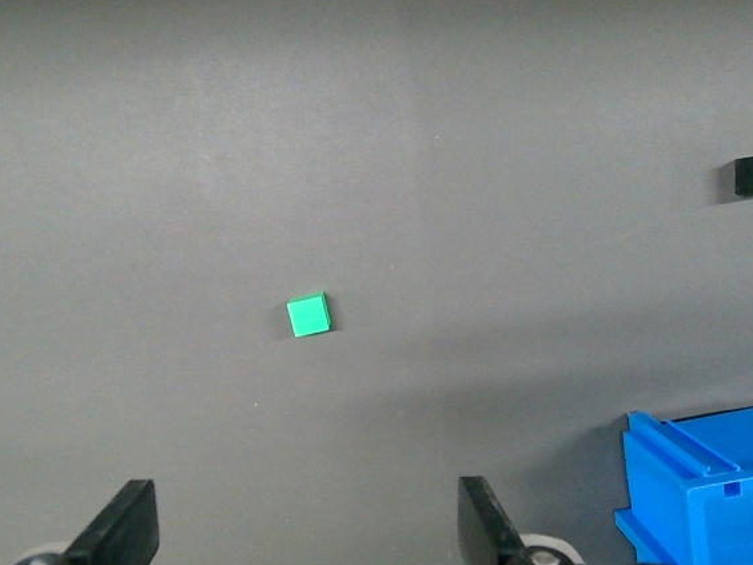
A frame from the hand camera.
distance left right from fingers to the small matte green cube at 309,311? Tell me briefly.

It comes to 23 millimeters left.

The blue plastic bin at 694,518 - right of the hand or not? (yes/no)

Yes

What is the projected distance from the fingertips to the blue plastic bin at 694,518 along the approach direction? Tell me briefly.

About 265 millimeters, forward only.

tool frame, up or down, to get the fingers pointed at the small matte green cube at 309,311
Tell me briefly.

Shift up.

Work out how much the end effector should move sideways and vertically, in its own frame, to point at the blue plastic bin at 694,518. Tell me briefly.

Move the gripper 312 millimeters right and 135 millimeters down.

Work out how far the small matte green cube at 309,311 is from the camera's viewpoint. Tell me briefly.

About 522 millimeters.

